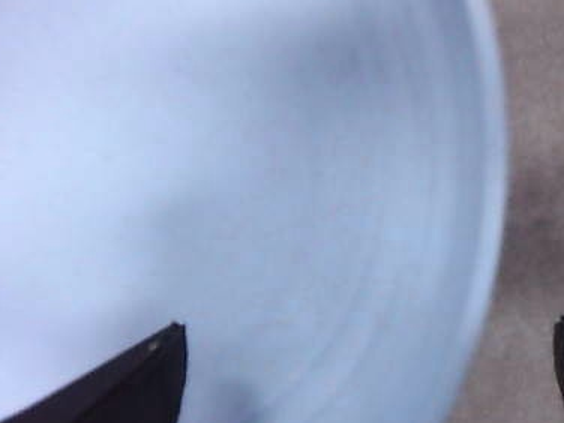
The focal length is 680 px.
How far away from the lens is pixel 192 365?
0.189 m

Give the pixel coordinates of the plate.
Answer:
(180, 144)

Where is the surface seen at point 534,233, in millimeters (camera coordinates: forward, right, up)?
(280, 107, -9)

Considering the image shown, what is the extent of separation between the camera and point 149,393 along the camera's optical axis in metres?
0.115

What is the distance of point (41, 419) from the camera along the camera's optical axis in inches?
3.82

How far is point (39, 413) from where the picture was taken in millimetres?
99

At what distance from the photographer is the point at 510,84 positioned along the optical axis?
0.278m

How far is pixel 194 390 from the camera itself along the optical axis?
19.0 cm

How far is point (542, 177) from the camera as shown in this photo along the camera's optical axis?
275 mm

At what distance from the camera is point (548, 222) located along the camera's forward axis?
27.6 cm
